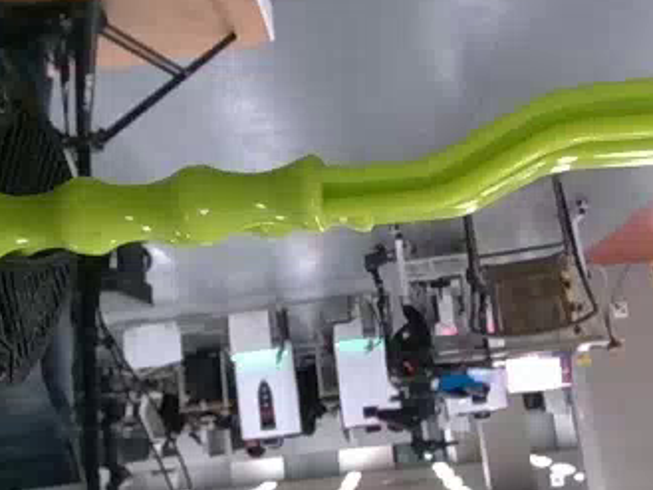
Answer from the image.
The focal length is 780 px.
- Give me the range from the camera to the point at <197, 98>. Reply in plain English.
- Approximately 2.34 m.
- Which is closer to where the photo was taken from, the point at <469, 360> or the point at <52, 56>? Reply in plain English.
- Should be the point at <52, 56>.
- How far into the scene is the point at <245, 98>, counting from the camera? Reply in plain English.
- Its depth is about 2.37 m.
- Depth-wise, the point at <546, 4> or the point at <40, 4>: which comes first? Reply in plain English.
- The point at <40, 4> sits closer.
